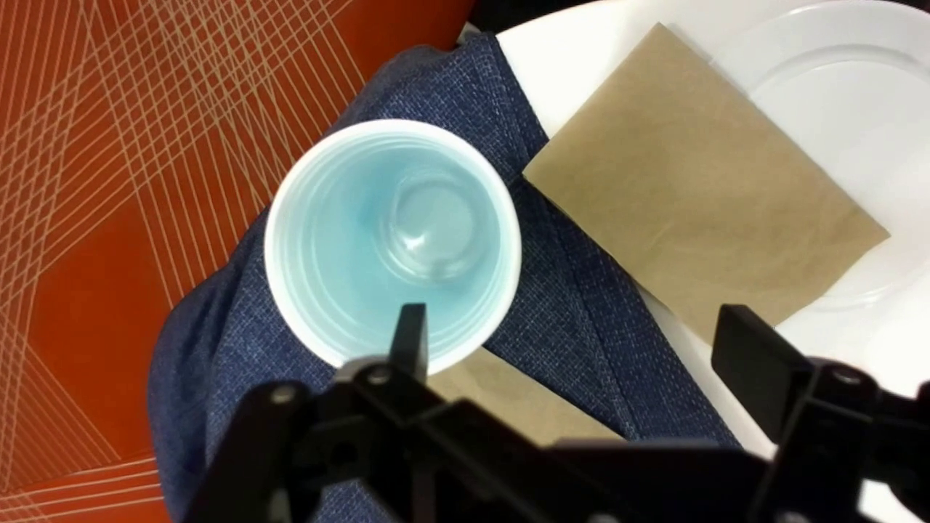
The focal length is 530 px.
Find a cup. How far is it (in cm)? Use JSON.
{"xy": [392, 233], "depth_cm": 30.6}
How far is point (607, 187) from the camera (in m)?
0.288
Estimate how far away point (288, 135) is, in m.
0.572
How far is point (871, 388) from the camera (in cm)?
11.0
